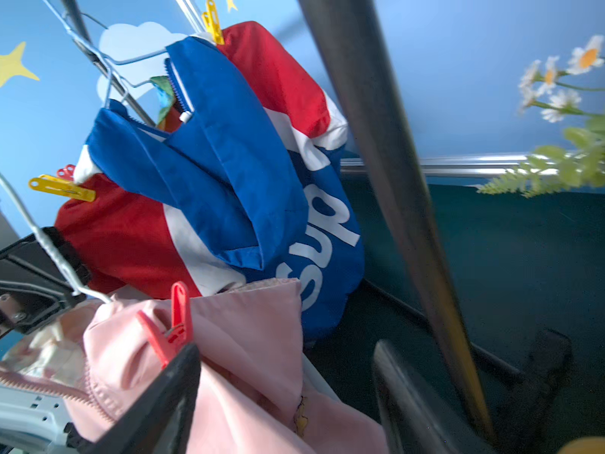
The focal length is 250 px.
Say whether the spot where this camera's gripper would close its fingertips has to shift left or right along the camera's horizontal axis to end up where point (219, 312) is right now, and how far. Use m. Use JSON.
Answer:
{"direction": "left", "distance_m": 0.058}

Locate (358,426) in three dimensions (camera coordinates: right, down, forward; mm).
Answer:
(53, 179, 260)

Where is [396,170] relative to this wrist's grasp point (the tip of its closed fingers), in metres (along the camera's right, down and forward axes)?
(0.036, -0.063, -0.018)

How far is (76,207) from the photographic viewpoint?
0.27m

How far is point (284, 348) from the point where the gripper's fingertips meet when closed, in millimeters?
157

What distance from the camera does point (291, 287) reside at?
26.6 cm

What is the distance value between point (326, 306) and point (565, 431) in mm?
280

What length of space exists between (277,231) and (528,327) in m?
0.35

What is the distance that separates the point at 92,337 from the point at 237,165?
0.21m

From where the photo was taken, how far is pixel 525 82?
0.21 m

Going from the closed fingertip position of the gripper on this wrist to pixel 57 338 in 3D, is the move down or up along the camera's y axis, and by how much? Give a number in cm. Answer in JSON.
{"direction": "down", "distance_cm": 4.9}

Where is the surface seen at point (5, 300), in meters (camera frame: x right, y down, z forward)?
(-0.251, 0.059, 0.196)

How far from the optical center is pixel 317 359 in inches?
18.27

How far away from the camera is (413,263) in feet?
0.34

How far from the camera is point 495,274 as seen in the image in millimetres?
428

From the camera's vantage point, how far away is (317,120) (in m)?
0.40

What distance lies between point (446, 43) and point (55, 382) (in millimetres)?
635

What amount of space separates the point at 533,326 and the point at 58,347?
538 millimetres

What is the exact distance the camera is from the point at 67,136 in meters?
0.60

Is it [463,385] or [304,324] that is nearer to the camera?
[463,385]

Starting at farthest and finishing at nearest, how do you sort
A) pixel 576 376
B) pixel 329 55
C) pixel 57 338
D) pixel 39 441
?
pixel 39 441
pixel 576 376
pixel 57 338
pixel 329 55

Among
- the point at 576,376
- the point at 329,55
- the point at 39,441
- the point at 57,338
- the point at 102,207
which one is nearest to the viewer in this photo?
the point at 329,55

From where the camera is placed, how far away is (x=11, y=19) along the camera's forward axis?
19.95 inches

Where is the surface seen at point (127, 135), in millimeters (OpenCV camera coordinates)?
(-199, -97, 269)

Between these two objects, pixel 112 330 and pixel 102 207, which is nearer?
pixel 112 330

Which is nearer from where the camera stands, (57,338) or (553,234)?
(57,338)

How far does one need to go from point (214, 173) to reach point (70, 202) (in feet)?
0.54
